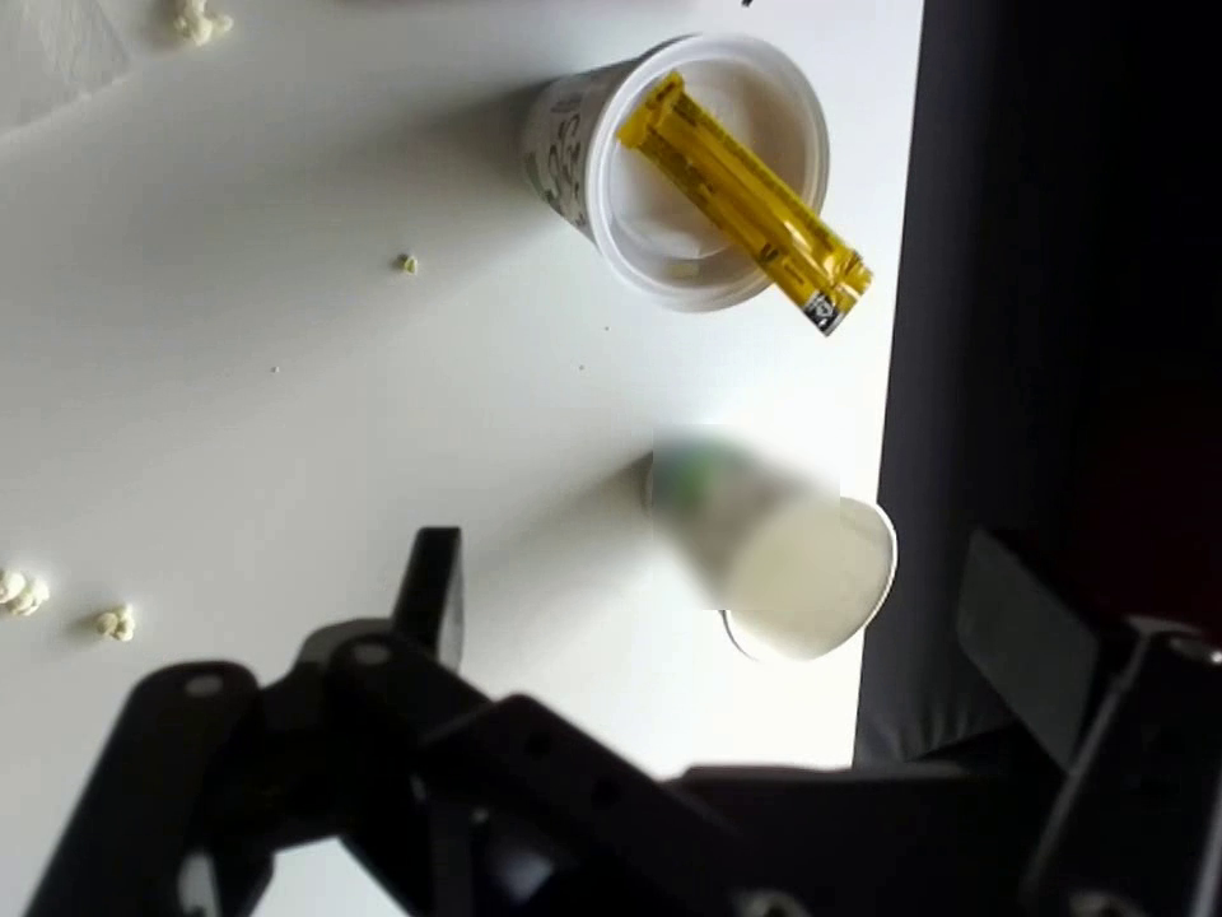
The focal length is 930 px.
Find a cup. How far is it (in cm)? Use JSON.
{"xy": [787, 545], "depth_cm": 41.1}
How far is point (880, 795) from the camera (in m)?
0.093
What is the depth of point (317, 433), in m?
0.431
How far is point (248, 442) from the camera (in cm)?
42.1
